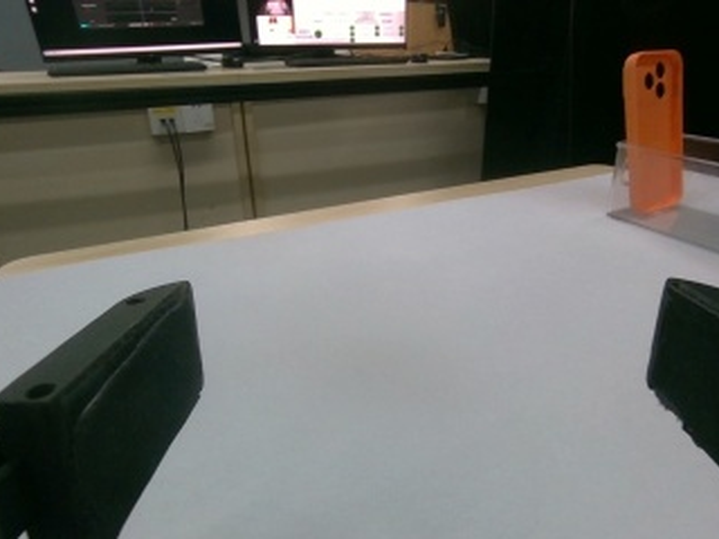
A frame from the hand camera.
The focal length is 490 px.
Question: Which would the camera see as farther away: the case @ x=650, y=126 or the spot at x=430, y=385?
A. the spot at x=430, y=385
B. the case @ x=650, y=126
Answer: B

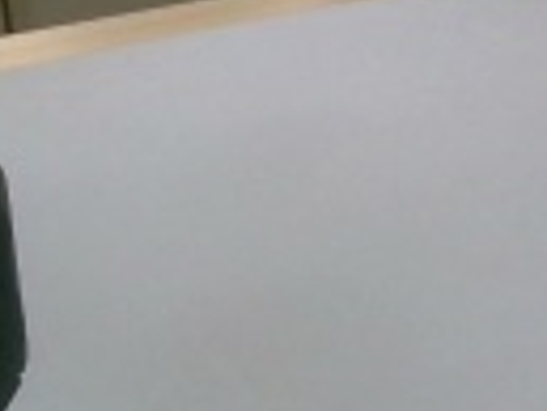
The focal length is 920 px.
Question: Which would the camera see as farther away: the spot at x=159, y=116 or the spot at x=362, y=243?
A. the spot at x=362, y=243
B. the spot at x=159, y=116
Answer: B

